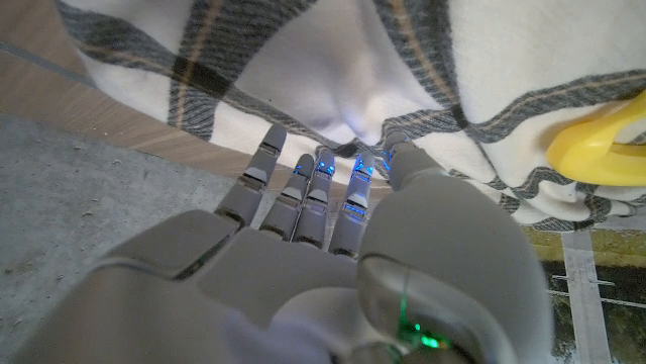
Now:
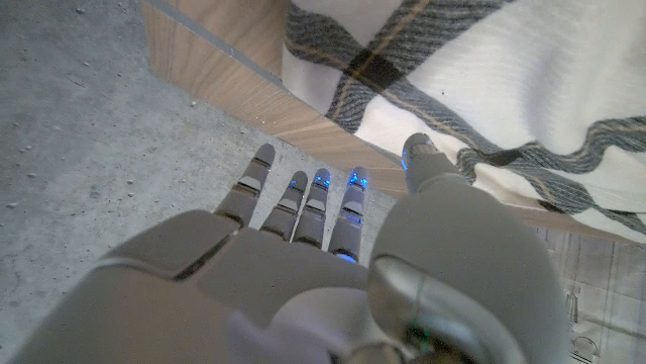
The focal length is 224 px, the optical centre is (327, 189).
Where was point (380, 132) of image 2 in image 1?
[237, 138]
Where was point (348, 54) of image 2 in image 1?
[165, 59]
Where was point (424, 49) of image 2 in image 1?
[237, 59]
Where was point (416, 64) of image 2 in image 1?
[237, 73]
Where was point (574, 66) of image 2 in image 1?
[349, 79]
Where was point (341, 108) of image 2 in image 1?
[184, 115]
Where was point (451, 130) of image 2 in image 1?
[299, 131]
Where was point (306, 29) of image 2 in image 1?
[93, 30]
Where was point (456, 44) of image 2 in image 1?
[261, 57]
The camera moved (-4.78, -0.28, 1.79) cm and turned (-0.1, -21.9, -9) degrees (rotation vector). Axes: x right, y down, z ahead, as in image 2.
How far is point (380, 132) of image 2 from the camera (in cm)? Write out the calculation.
Match in image 1: (237, 138)
Lens distortion: small
With the camera's turn undone = (237, 138) rotated by (0.1, 21.9, 9) degrees = (335, 135)
Disparity in x = 335 − 380 = -45 px
Pixels from centre = 335 − 327 = 8 px
Depth = (focal length × move right − pixels from centre × move ahead) ÷ disparity = (224 × (-4.78) − 8 × 1.79) ÷ (-45) = (-1070.72 − 14.32) ÷ (-45) = -1085.04 ÷ (-45) = 24.1 cm
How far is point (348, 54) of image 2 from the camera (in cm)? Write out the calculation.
Match in image 1: (165, 59)
Lens distortion: small, but non-square pixels can throw off triangulation
Depth by eye ≈ 16.3 cm
